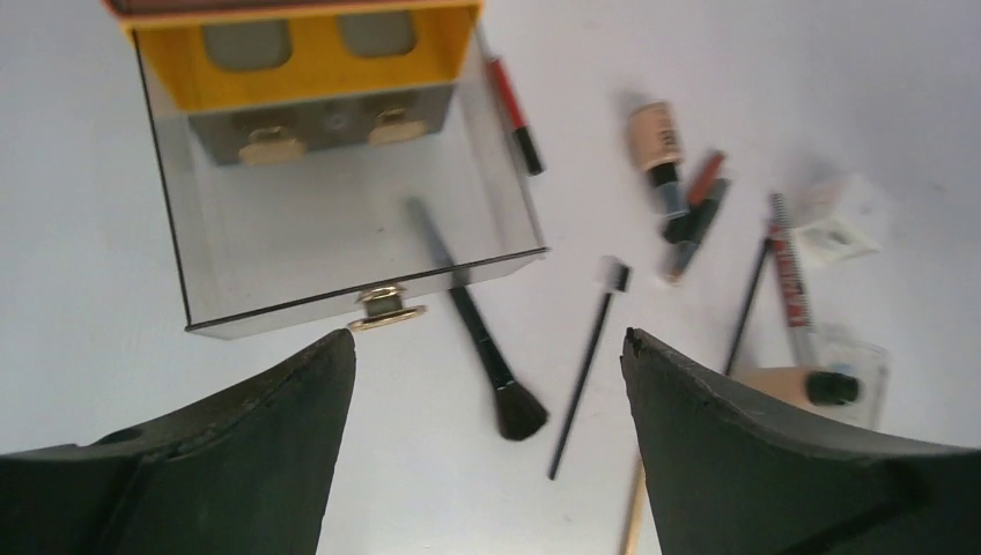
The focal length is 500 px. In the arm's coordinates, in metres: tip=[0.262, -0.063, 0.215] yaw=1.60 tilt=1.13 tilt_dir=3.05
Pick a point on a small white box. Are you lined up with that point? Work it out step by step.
Small white box: pixel (846, 211)
Spot straight below the gripper: (417, 372)
Offset right in the picture: about 0.355 m
Offset up in the picture: about 0.135 m
Picture right, in the arm's axes = (cos(yaw), sin(yaw)) = (cos(1.60), sin(1.60)) = (-0.029, 1.000)
Picture up, in the arm's axes = (-sin(yaw), cos(yaw)) = (-1.000, -0.029)
Move = offset right * picture right + offset up * picture up = 0.355 * (-0.029, 1.000) + 0.135 * (-1.000, -0.029) = (-0.145, 0.351) m
Goal = tip + move = (0.262, -0.063) + (-0.145, 0.351) = (0.117, 0.288) m
Length of the move = sqrt((-0.145)^2 + 0.351^2) = 0.380 m
Lined up (within 0.02 m)? 0.380 >= 0.02, so no
